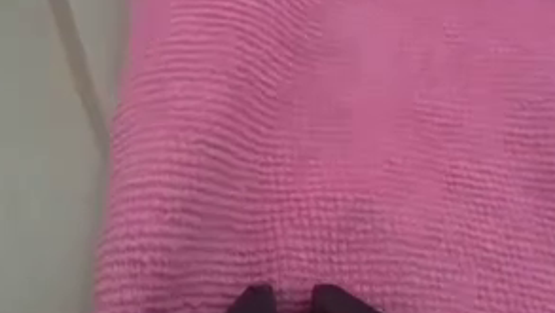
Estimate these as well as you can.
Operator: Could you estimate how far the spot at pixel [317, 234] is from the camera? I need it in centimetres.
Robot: 12.1 cm.
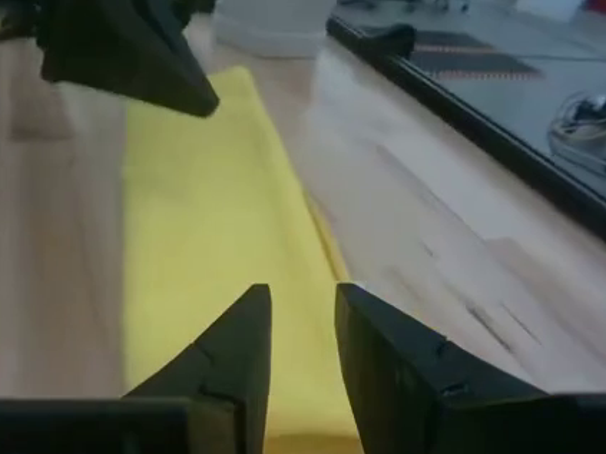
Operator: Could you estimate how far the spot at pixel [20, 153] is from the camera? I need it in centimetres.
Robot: 25.7 cm.
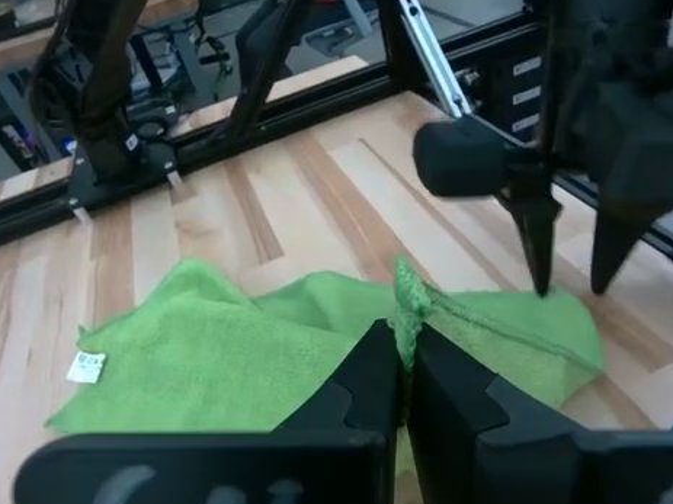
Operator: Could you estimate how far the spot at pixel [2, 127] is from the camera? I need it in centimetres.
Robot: 215.0 cm.
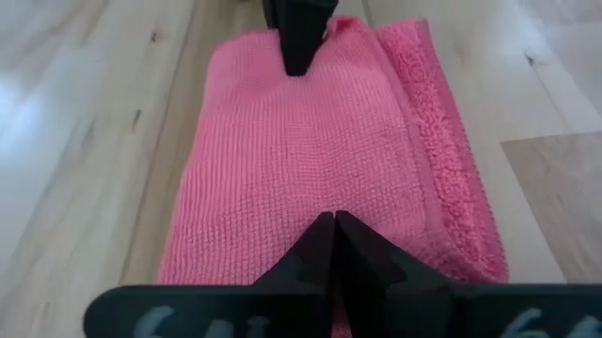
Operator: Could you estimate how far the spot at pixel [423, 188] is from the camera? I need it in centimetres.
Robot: 12.1 cm.
